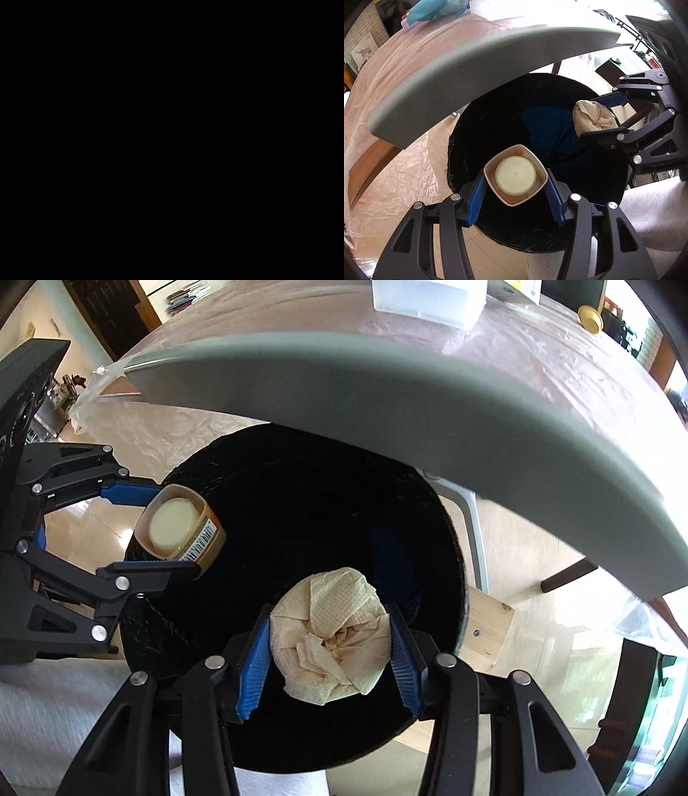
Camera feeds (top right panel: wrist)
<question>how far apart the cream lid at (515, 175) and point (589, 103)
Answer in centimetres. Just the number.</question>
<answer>11.7</answer>
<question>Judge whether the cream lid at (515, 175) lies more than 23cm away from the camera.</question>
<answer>No</answer>
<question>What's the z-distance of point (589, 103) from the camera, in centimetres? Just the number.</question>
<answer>13.2</answer>
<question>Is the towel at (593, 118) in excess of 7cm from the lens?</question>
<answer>Yes</answer>
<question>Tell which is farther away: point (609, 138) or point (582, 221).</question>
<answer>point (609, 138)</answer>
